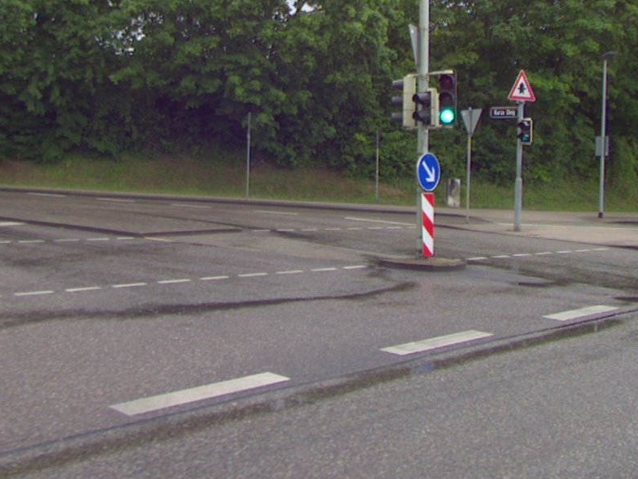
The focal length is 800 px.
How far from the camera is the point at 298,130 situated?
35.5m

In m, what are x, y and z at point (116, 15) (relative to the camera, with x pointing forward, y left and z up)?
(31.06, 8.12, 8.61)

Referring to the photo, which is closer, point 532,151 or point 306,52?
point 306,52

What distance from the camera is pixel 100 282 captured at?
1030 cm

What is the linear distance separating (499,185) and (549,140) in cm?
404

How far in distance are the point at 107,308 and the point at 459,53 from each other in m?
30.7

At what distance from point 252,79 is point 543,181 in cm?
1594

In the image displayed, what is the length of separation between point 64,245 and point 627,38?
32.5 meters

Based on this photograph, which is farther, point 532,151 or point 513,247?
point 532,151

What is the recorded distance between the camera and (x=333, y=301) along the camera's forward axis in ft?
31.6

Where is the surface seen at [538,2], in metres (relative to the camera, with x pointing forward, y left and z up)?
(38.34, -10.06, 10.62)

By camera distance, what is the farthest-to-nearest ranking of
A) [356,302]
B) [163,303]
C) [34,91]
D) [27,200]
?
[34,91], [27,200], [356,302], [163,303]

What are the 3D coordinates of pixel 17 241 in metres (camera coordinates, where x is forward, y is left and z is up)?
(14.38, 5.59, -0.05)

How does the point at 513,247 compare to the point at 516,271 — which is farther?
the point at 513,247

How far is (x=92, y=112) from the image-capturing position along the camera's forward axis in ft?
113

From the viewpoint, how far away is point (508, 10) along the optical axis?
38.1 m

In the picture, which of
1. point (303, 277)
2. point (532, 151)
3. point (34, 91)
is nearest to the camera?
point (303, 277)

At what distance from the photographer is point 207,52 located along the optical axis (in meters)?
33.9

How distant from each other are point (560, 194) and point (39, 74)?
24486 millimetres

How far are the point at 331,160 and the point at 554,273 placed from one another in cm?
2433

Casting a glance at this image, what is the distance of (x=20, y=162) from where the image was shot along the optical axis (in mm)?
33854

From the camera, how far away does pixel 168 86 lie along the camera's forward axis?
33534mm

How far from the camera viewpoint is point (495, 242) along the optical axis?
17548mm
